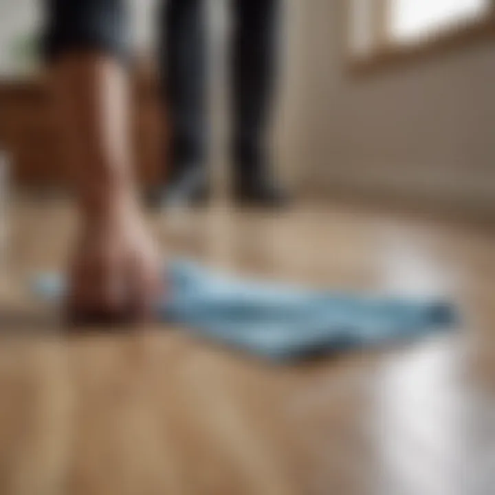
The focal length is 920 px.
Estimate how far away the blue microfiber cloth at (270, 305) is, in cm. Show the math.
Opposite edges: (36, 276), (419, 337)
Actual size: about 31.4 cm
Size in the image = sqrt((419 - 36)^2 + (337 - 276)^2) = 388 px
Depth = focal length * actual size / size in the image = 920 * 31.4 / 388 = 74.5 cm
